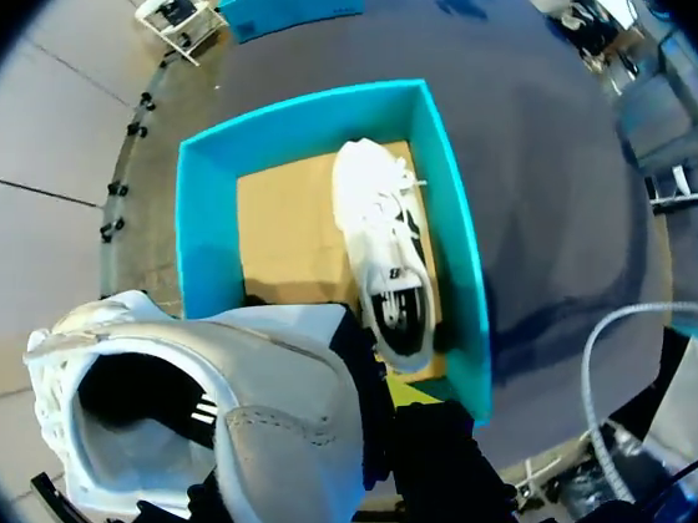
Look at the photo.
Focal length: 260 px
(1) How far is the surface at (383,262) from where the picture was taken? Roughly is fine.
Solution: The surface at (383,262) sits about 26 centimetres away.
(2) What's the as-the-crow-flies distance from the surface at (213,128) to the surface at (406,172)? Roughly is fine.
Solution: 24 centimetres
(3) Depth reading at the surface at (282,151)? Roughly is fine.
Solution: It's 35 centimetres away.
